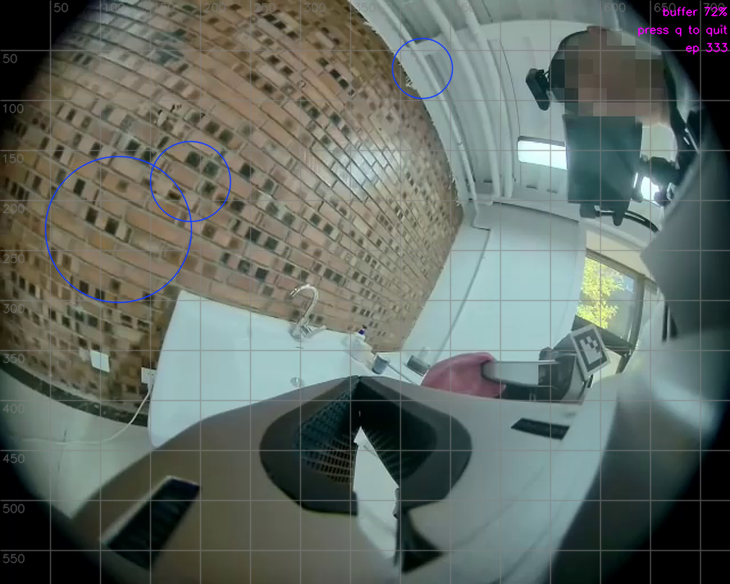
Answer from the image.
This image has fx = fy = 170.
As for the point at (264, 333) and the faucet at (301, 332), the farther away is the faucet at (301, 332).
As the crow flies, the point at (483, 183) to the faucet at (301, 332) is 250 cm.
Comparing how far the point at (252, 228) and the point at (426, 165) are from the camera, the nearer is the point at (252, 228).
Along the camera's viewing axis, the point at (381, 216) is 95 cm out.
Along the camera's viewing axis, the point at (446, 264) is 182 cm out.
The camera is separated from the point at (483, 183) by 166 cm.
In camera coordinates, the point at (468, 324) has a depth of 150 cm.
